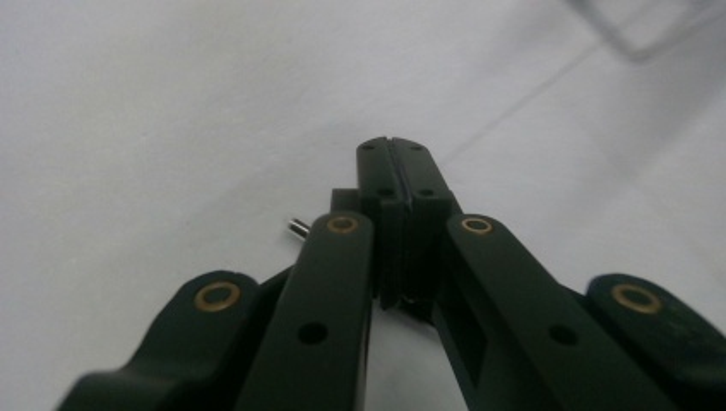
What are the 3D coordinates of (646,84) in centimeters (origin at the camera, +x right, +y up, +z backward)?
(11.1, 4.7, -14.4)

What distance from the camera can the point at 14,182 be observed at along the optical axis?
0.117 metres

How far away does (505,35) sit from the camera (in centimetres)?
14.3

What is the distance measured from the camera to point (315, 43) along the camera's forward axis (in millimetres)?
135

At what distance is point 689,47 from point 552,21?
0.189ft

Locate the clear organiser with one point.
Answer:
(642, 29)

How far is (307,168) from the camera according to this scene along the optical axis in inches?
4.99

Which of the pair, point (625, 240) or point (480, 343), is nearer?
point (480, 343)

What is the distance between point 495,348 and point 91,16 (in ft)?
0.535

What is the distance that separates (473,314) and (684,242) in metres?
0.112

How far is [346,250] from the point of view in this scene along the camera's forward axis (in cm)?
7.3

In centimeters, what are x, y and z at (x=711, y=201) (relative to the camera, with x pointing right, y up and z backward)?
(13.0, 0.2, -13.7)

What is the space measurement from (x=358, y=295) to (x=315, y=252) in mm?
15

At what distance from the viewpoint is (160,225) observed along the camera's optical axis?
0.119m

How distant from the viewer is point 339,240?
0.250 ft

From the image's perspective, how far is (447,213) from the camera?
8.8 cm

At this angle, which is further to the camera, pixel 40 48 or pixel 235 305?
pixel 40 48

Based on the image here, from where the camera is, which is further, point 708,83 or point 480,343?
point 708,83

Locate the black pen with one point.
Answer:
(298, 228)
